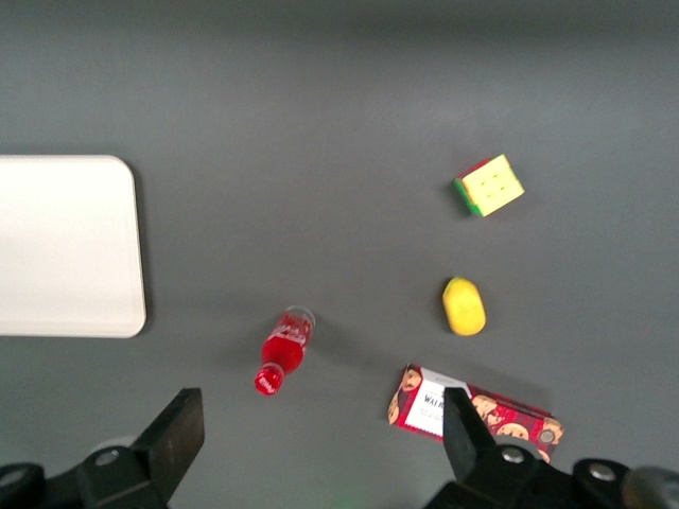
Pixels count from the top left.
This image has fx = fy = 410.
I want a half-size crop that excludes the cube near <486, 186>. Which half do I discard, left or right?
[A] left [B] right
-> B
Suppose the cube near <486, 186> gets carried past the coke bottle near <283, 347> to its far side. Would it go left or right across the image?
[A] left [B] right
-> A
